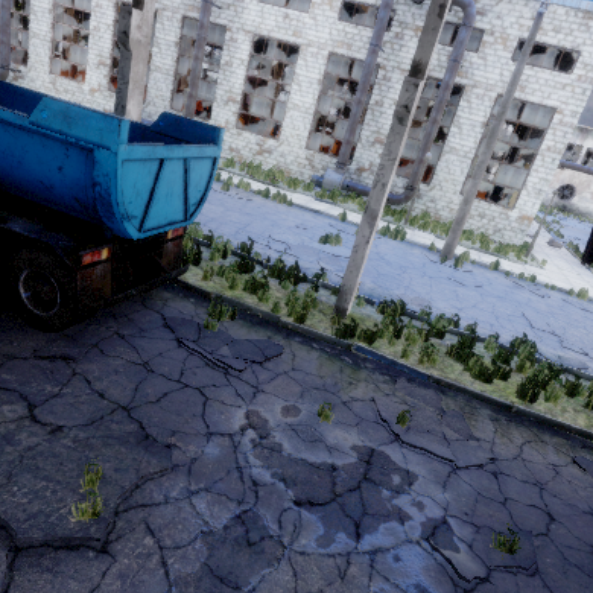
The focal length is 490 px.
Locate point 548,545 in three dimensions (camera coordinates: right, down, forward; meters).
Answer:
(2.99, 2.96, 5.73)

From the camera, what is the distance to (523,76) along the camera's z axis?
2415 centimetres

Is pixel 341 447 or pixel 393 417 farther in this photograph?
pixel 393 417

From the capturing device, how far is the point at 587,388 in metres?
10.4

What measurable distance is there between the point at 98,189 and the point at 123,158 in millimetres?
535

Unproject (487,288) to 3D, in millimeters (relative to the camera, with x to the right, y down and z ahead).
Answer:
(6429, -261, 16482)

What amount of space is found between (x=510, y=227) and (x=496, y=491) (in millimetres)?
22447

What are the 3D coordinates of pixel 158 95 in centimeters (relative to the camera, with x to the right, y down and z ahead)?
(-842, -1227, 2999)

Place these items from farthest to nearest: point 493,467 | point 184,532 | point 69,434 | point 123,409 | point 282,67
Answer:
point 282,67 → point 493,467 → point 123,409 → point 69,434 → point 184,532

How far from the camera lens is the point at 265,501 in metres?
5.24

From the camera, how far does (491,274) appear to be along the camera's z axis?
18616 millimetres

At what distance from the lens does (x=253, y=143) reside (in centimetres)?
2907

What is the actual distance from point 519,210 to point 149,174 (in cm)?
2365

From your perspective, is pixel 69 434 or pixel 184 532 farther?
pixel 69 434

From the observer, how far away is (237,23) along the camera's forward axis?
27.5 meters

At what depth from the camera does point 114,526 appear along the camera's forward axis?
4.47 meters

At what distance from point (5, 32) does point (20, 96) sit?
28154mm

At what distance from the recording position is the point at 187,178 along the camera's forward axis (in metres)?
7.68

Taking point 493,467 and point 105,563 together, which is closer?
point 105,563

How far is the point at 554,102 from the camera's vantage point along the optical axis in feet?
78.9

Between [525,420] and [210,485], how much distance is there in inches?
232

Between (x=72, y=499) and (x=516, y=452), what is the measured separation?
6237 mm

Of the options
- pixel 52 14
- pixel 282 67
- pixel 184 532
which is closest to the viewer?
pixel 184 532
